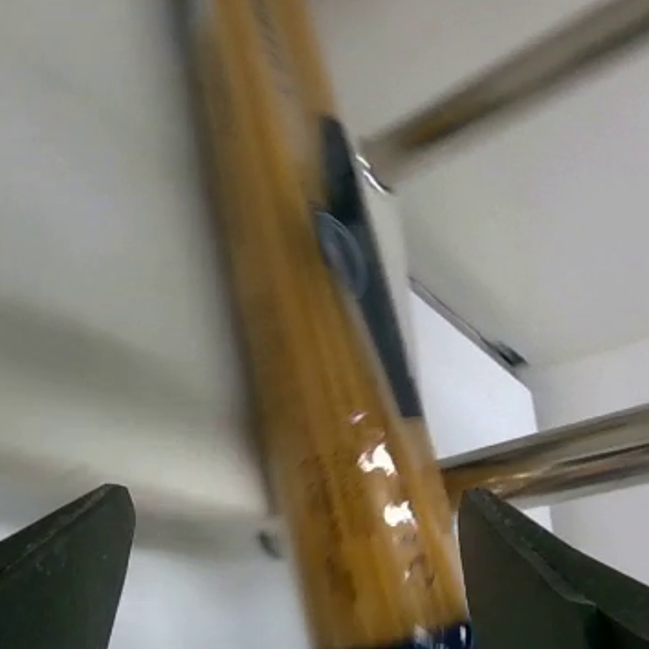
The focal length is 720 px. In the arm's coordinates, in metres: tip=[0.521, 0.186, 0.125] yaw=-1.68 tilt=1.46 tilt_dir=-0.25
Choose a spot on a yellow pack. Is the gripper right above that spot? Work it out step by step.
Yellow pack: at (332, 417)
Where the gripper would land: (22, 594)
Error right in the picture ~ 0.030 m
Error up in the picture ~ 0.038 m
Picture right, in the arm's axes = (cos(yaw), sin(yaw)) = (cos(-1.68), sin(-1.68)) = (-0.109, -0.994)
Picture up, in the arm's axes = (-sin(yaw), cos(yaw)) = (0.994, -0.109)
Move = error right * picture right + error up * picture up = 0.030 * (-0.109, -0.994) + 0.038 * (0.994, -0.109) = (0.035, -0.034) m
Goal = tip + move = (0.521, 0.186) + (0.035, -0.034) = (0.556, 0.152) m
Distance to move = sqrt(0.035**2 + (-0.034)**2) = 0.049 m
Lined up (within 0.02 m)? 0.049 >= 0.02, so no
